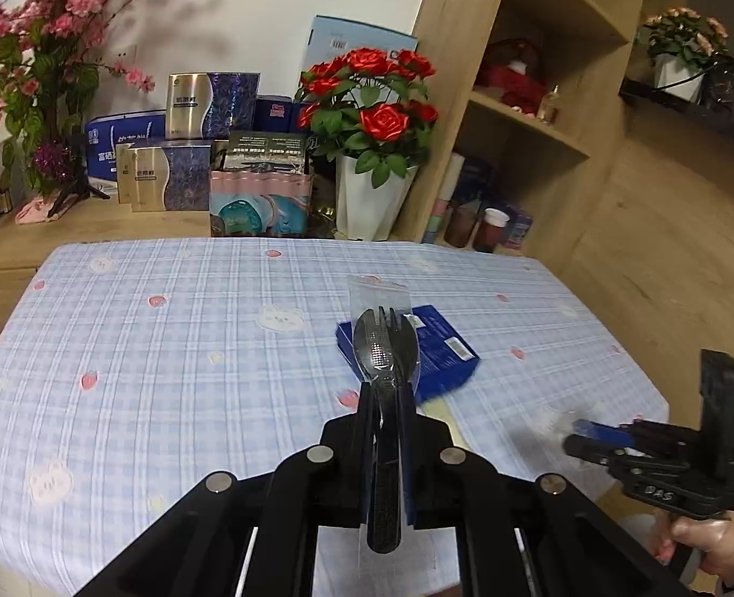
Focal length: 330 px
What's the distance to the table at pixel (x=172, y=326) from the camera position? 15.0 inches
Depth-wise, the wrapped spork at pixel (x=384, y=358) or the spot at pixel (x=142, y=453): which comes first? the wrapped spork at pixel (x=384, y=358)
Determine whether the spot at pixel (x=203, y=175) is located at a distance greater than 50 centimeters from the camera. yes
